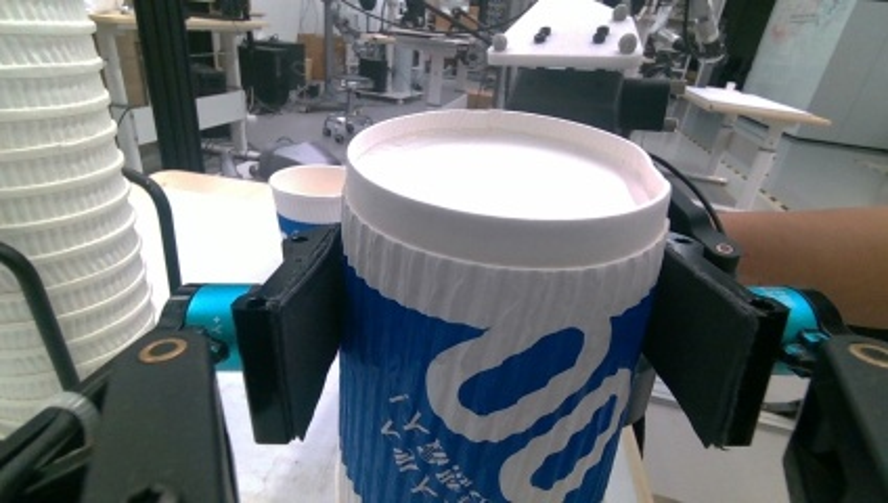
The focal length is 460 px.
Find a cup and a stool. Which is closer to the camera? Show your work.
Cup: pixel (503, 208), depth ≈ 6.7 cm
Stool: pixel (346, 120), depth ≈ 334.3 cm
Compare the depths: 6.7 < 334.3
Closer to the camera: cup
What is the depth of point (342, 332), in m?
0.09
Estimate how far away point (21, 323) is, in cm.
18.9
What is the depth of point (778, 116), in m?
2.37
